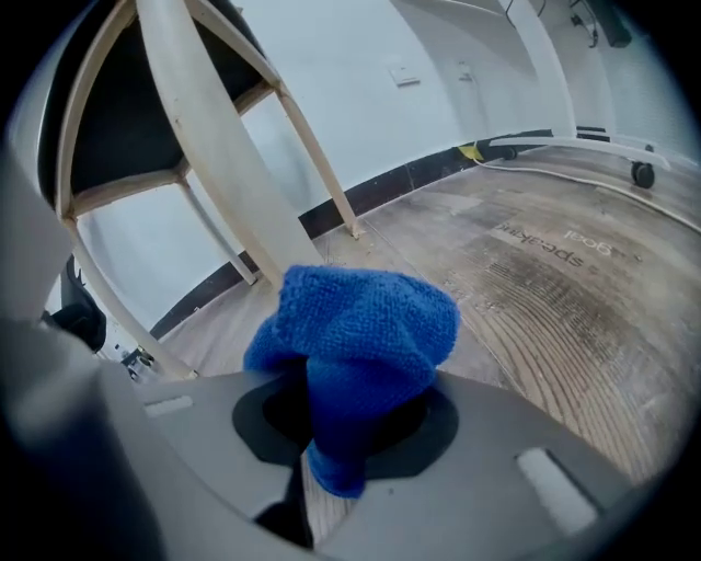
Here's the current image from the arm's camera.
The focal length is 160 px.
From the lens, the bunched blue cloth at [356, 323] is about 6.0 centimeters away.
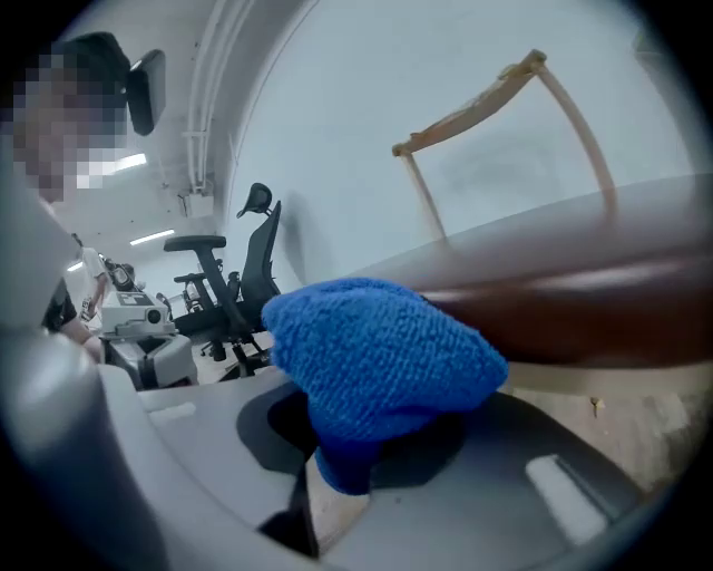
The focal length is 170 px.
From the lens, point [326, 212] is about 78.2 centimeters away.
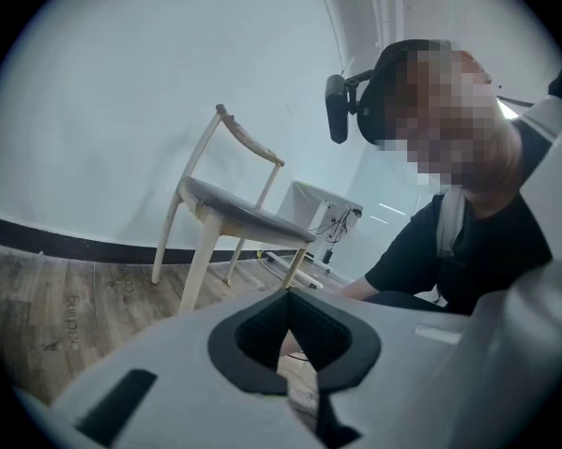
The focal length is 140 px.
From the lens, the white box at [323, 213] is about 116.1 centimeters away.
